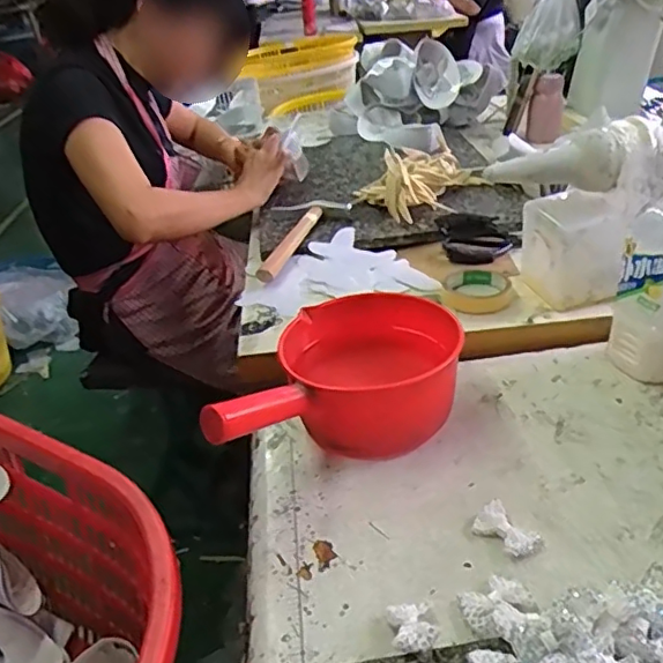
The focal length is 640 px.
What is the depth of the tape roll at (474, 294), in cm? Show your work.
Opposite edges: (441, 292), (515, 292)
Physical span ~ 9.8 cm
Apparent span = 515 - 441 = 74 px
Depth = focal length * physical span / apparent span = 640 * 9.8 / 74 = 84.8 cm
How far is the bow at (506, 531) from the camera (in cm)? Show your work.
Opposite edges: (481, 508), (533, 553)
Physical span ~ 5.9 cm
Apparent span = sqrt((533 - 481)**2 + (553 - 508)**2) = 69 px
Depth = focal length * physical span / apparent span = 640 * 5.9 / 69 = 54.7 cm
